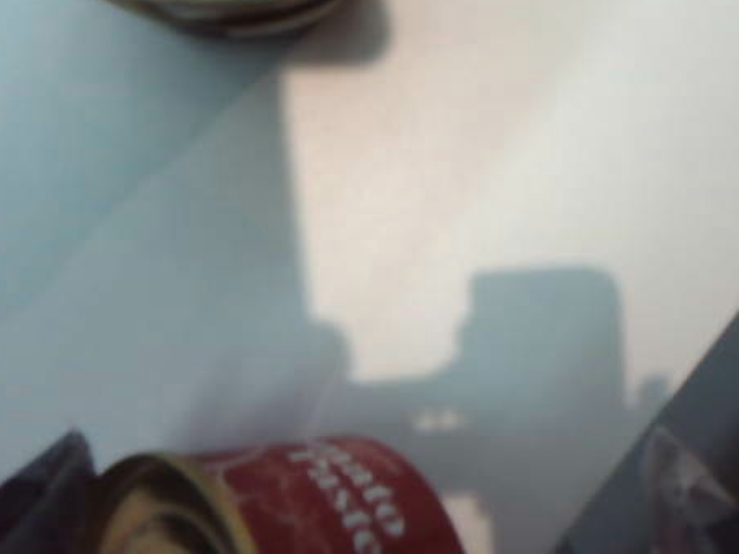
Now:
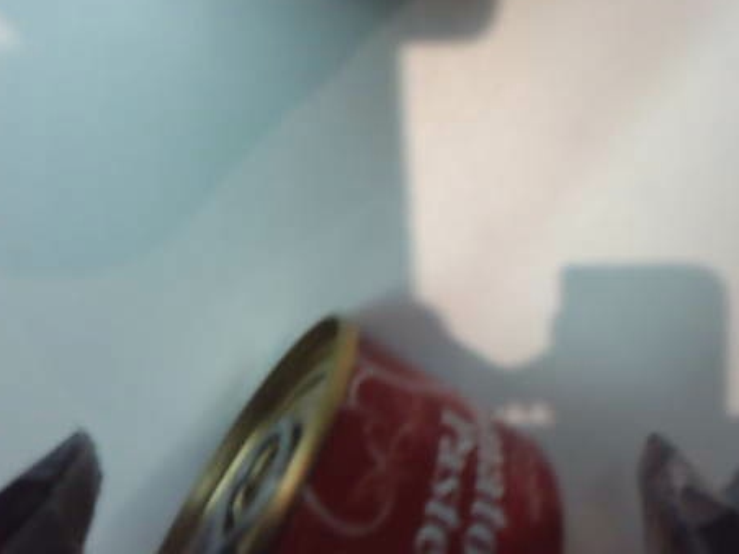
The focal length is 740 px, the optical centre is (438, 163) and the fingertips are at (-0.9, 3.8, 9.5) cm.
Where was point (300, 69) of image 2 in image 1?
[169, 130]
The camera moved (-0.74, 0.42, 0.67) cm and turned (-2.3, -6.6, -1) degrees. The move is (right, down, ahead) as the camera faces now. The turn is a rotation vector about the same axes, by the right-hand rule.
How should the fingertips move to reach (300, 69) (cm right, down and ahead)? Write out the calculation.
Same point in image 1: (169, 130)
Lens distortion: small
With the camera's turn undone = (169, 130) rotated by (2.3, 6.6, 1) degrees = (262, 98)
Disparity in x = 262 - 300 = -38 px
Pixels from centre = 262 - 438 = -176 px
Depth = (focal length × move right - pixels from centre × move ahead) / disparity = (740 × (-0.74) - (-176) × 0.67) / (-38) = (-547.6 - (-117.92)) / (-38) = -429.68 / (-38) = 11.3 cm
Right of the camera = (x - centre x) × depth / focal length = (300 - 438) × 11.3 / 740 = -2.1 cm
Down from the camera = (y - centre y) × depth / focal length = (69 - 163) × 11.3 / 740 = -1.4 cm
Offset = (right, down, depth) - fingertips = (-2.1, -1.4, 11.3) - (-0.9, 3.8, 9.5) = (-1.2, -5.2, 1.8) cm
Between the fingers? no
